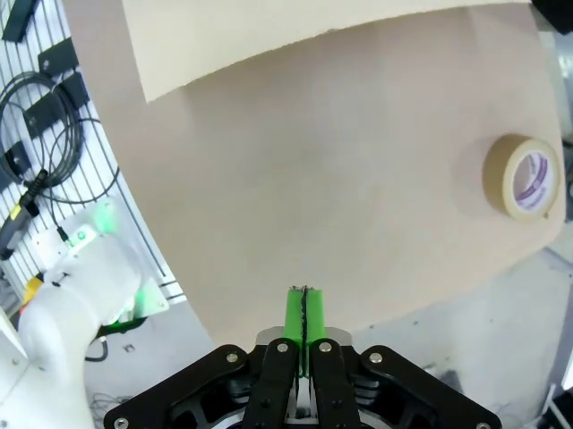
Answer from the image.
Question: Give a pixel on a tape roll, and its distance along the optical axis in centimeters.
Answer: column 523, row 178, 37.1 centimeters

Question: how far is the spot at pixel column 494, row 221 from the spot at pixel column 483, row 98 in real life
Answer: distance from the spot at pixel column 483, row 98 to the spot at pixel column 494, row 221 is roughly 17.2 centimeters

